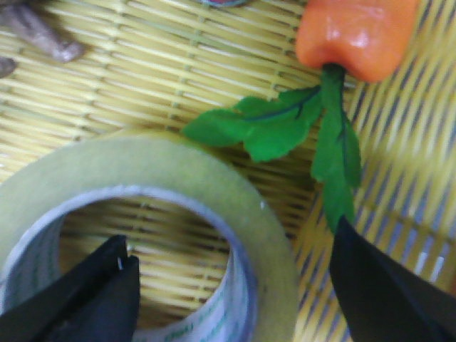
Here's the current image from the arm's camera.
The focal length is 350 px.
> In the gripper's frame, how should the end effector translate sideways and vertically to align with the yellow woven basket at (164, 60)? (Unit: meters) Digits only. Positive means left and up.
(0.031, 0.058)
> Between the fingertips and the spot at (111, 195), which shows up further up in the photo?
the spot at (111, 195)
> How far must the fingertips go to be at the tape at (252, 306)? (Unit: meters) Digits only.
0.019
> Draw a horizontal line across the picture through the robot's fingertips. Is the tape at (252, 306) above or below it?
below
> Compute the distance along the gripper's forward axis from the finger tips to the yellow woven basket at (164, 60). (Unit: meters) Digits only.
0.064
